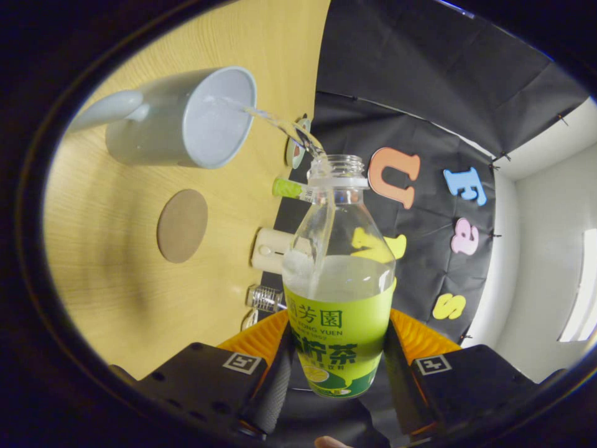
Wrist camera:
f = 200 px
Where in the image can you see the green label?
(341,332)
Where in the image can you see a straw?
I can't tell, because I don't see any straw.
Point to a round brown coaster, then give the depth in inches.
(182,225), 11 inches
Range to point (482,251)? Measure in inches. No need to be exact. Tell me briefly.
Around 33 inches.
